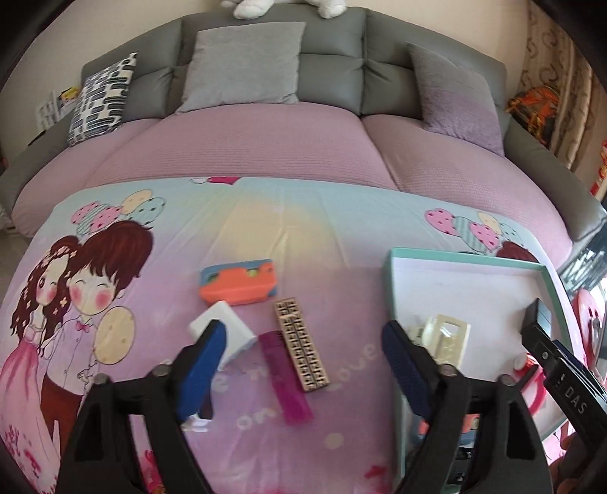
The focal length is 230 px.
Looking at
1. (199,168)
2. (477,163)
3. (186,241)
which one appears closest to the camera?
(186,241)

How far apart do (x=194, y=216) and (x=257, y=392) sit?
0.712ft

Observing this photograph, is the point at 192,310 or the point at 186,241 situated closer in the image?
the point at 192,310

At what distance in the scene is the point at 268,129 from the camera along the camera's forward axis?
1.491 ft

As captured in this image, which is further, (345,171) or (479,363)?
(345,171)

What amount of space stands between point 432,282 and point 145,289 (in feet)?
1.00

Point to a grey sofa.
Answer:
(334, 49)

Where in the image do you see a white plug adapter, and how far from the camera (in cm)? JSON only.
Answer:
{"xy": [237, 328], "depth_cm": 17.1}

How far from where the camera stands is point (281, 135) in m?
0.44

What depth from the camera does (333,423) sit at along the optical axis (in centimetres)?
14.7

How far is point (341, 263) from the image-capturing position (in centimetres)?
23.8

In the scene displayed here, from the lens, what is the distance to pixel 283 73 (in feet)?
1.83

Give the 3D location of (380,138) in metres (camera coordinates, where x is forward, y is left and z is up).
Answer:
(0.559, -0.216, 0.342)

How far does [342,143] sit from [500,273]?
1.272 ft

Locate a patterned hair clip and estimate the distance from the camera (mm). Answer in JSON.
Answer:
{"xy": [302, 344], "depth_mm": 175}

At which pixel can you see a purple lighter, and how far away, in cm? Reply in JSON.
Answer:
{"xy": [285, 376], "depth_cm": 16.4}

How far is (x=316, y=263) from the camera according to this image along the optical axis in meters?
0.24

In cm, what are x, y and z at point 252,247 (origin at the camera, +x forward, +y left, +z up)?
(24.4, 5.3, 1.5)

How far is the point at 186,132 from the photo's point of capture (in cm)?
46.1

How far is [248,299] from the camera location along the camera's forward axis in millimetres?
199

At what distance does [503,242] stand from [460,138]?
1.838 ft
